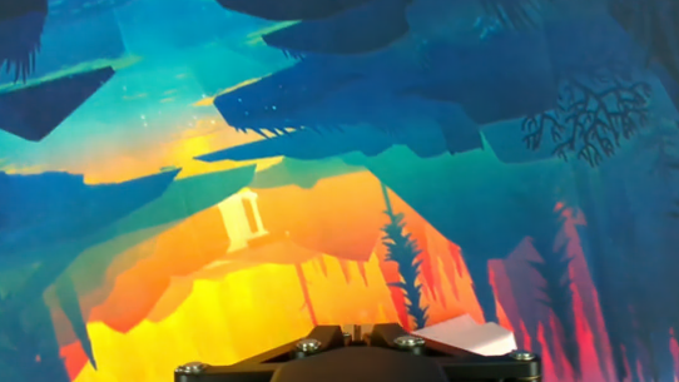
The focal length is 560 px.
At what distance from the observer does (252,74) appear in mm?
301

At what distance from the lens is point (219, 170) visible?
1.007 ft

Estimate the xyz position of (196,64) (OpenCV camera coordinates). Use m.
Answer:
(-0.074, -0.066, 0.298)

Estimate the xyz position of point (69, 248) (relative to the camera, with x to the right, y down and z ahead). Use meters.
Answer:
(-0.142, 0.030, 0.305)

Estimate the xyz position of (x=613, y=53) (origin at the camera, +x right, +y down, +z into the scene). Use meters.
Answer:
(0.156, -0.078, 0.318)

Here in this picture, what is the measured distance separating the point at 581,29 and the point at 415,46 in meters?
0.096

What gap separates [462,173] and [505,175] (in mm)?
25

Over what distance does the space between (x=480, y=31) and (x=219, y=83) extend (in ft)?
0.472

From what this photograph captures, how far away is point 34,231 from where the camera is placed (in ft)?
0.992

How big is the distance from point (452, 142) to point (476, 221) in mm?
48

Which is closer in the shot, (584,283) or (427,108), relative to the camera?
(427,108)

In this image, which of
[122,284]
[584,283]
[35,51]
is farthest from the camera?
[584,283]

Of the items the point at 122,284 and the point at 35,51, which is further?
the point at 122,284

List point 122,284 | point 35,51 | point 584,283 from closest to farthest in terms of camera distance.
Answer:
point 35,51
point 122,284
point 584,283

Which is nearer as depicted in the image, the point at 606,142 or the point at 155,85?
the point at 155,85

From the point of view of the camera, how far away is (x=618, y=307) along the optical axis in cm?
34.0

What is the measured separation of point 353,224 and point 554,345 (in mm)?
144

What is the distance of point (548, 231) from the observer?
0.329 meters

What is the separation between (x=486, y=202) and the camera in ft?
1.059

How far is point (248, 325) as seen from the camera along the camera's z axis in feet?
1.049

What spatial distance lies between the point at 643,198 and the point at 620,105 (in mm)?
58

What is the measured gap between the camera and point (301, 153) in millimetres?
310

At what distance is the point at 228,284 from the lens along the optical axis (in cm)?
31.6
